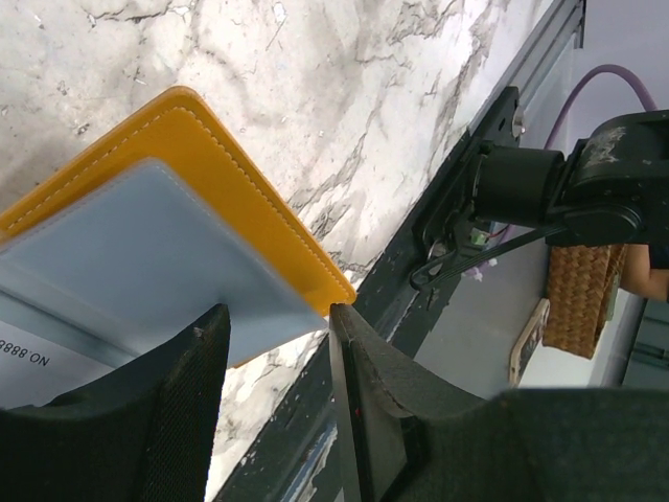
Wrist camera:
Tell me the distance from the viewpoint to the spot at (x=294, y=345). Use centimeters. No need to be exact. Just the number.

25

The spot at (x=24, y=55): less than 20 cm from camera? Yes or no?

yes

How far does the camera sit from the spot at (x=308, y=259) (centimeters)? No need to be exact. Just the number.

15

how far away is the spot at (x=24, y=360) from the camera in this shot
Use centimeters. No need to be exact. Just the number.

12

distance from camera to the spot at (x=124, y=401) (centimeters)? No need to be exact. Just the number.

7

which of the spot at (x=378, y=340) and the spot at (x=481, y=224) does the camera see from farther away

spot at (x=481, y=224)

